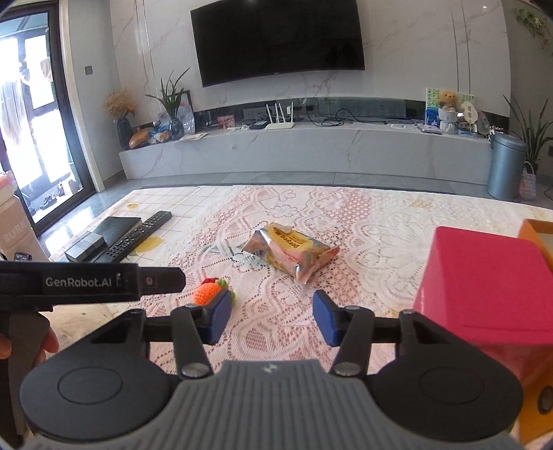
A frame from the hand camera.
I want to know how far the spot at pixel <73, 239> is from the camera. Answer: Looks like 0.50 metres.
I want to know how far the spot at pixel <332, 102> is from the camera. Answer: Looks like 1.63 metres.
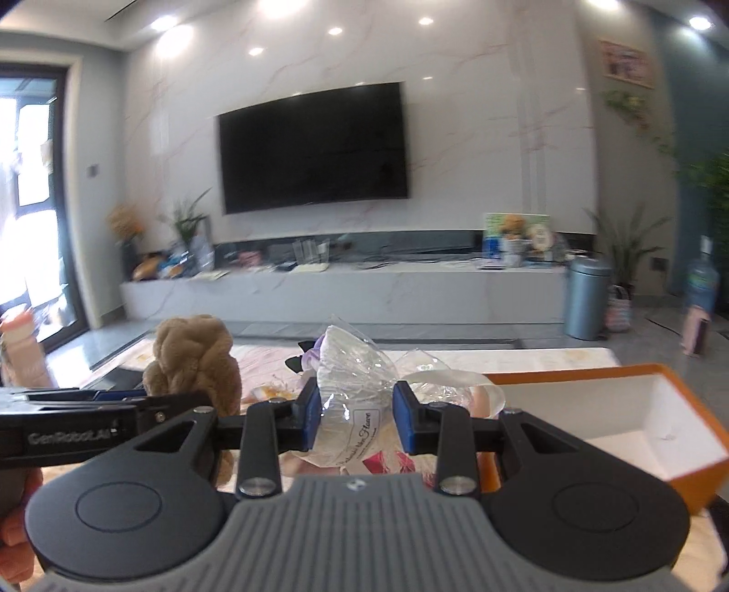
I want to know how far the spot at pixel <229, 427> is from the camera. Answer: Looks like 0.08 metres.
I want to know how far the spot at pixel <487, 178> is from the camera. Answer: Looks like 1.77 metres.
